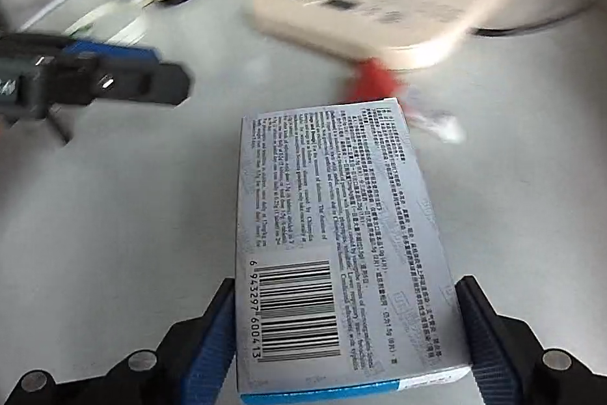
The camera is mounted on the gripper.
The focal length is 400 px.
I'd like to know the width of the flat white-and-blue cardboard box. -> About 2.4 inches.
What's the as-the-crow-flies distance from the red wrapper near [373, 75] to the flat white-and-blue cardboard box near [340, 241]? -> About 4.9 inches.
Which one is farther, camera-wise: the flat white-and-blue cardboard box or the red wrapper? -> The red wrapper is deeper.
